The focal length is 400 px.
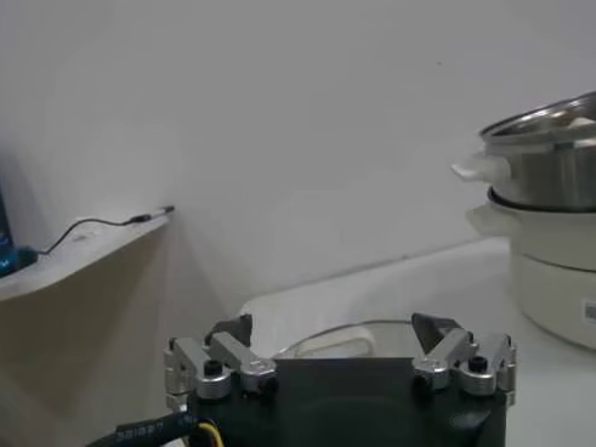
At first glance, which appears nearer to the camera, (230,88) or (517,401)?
(517,401)

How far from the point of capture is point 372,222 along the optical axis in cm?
74.9

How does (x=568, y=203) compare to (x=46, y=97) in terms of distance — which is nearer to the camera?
(x=568, y=203)

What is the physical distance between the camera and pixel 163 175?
0.772m

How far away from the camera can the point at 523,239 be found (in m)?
0.390

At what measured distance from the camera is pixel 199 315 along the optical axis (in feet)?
2.714

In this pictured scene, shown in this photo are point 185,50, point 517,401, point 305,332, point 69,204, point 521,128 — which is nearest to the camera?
point 517,401

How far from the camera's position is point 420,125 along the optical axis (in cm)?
70.1

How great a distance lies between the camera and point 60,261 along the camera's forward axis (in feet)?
1.837

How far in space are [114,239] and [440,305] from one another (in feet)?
1.638

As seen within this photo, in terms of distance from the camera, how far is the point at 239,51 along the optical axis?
70.7 centimetres

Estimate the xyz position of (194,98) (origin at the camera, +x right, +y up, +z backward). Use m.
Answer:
(-0.187, 0.226, -0.735)

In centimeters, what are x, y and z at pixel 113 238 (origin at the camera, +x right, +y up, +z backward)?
(-28.9, -2.4, -63.4)

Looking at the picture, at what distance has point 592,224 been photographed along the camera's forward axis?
31.7 cm

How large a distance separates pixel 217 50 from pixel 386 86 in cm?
30.5

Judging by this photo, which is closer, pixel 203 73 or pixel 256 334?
pixel 256 334

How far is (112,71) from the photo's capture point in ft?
2.429

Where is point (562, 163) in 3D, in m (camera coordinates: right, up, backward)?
(0.220, 0.050, -0.321)

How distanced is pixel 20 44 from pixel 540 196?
0.887 m

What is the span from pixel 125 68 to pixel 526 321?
2.487 ft

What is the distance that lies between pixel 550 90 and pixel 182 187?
679mm

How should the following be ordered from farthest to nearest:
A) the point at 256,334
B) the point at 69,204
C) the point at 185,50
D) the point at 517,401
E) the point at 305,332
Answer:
the point at 69,204 → the point at 185,50 → the point at 256,334 → the point at 305,332 → the point at 517,401

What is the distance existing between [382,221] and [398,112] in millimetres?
199
